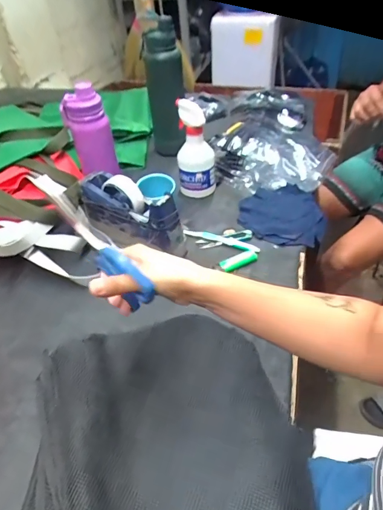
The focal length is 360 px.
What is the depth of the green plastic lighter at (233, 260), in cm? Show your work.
Opposite edges: (219, 270), (256, 253)
Physical size ≈ 7.1 cm
Size in the image = √((256 − 219)² + (270 − 253)²) = 41 px
Distance from the camera = focal length × physical size ÷ size in the image = 360 × 7.1 ÷ 41 = 62.3 cm
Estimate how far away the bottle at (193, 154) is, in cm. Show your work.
Opposite edges: (190, 100), (195, 198)
Physical size ≈ 20.5 cm
Size in the image = √((195 − 190)² + (198 − 100)²) = 98 px
Distance from the camera = focal length × physical size ÷ size in the image = 360 × 20.5 ÷ 98 = 75.3 cm
